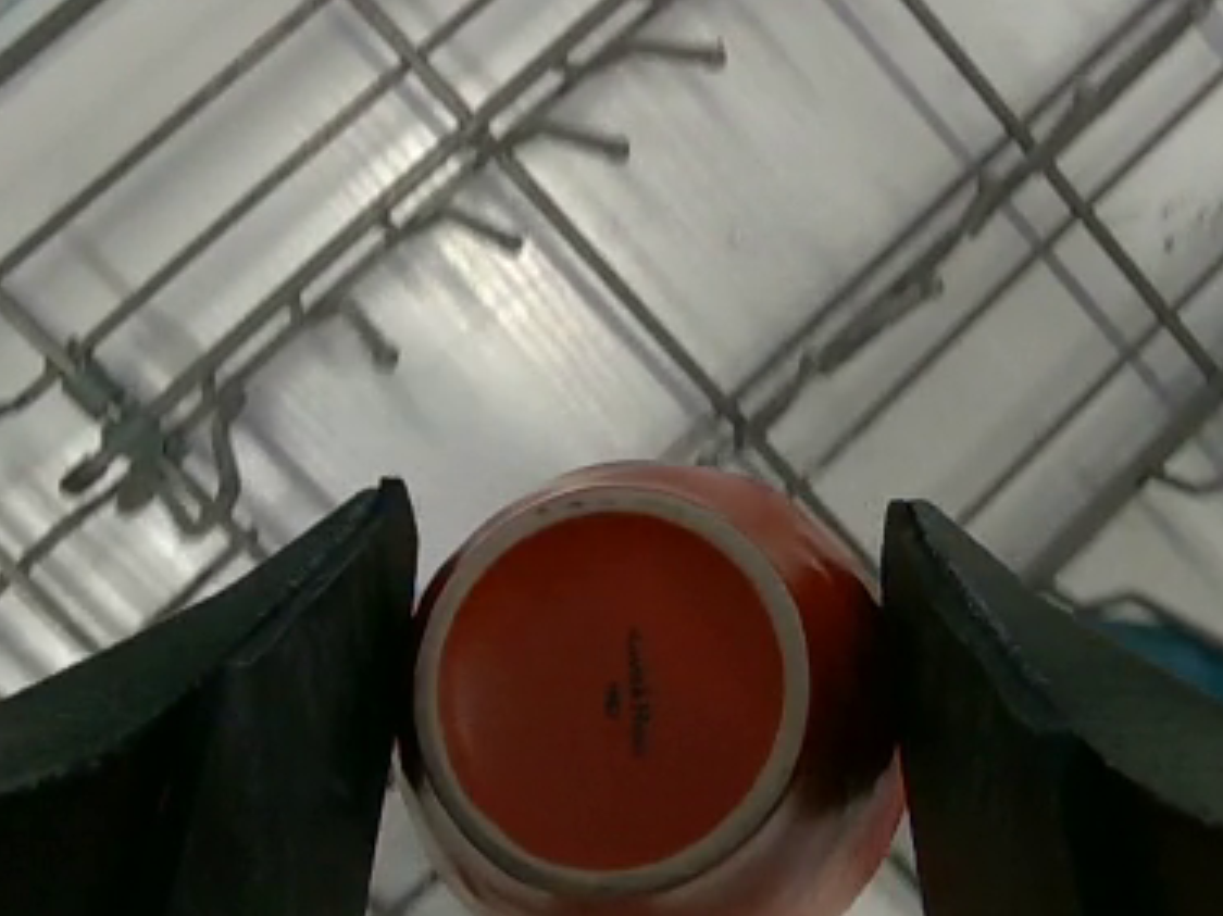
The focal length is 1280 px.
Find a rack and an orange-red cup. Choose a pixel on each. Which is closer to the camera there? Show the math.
Rack: pixel (44, 441), depth ≈ 33.0 cm
Orange-red cup: pixel (647, 751), depth ≈ 11.6 cm
Compare the depths: 11.6 < 33.0
Closer: orange-red cup
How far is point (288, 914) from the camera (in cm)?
10.1
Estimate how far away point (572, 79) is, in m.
0.354
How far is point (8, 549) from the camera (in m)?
0.329
